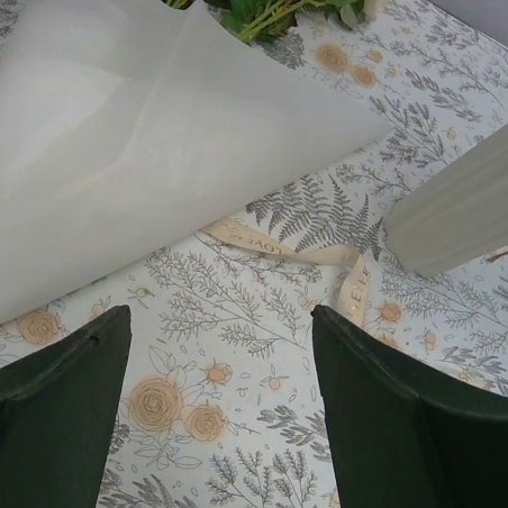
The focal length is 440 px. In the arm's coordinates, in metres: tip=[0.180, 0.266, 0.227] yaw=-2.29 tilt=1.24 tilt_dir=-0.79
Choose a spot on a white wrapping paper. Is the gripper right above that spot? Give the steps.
White wrapping paper: pixel (132, 125)
Spot straight below the gripper: (166, 377)
Gap right in the image ≈ -0.041 m
Gap up in the image ≈ 0.174 m
Image right, in the arm's axes = (cos(yaw), sin(yaw)) = (cos(-2.29), sin(-2.29)) = (-0.659, -0.752)
Image up, in the arm's axes = (-sin(yaw), cos(yaw)) = (0.752, -0.659)
Move = gap right × image right + gap up × image up = -0.041 × (-0.659, -0.752) + 0.174 × (0.752, -0.659) = (0.158, -0.084) m
New position = tip + move = (0.180, 0.266) + (0.158, -0.084) = (0.338, 0.182) m
Length of the move = √(0.158² + (-0.084)²) = 0.179 m
Lined up (within 0.02 m)? 0.179 ≥ 0.02, so no
